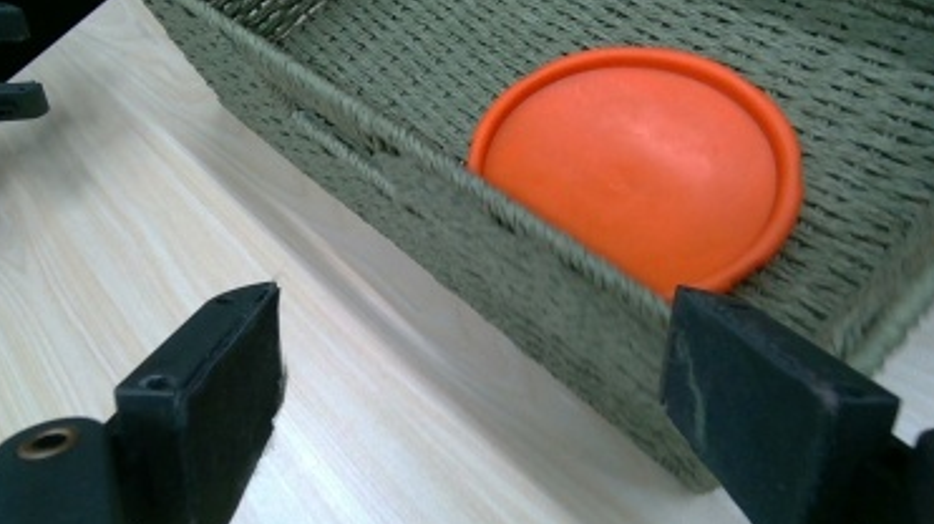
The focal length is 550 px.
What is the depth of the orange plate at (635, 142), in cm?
26.3
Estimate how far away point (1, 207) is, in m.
0.42
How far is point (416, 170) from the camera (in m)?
0.18
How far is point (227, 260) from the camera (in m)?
0.33
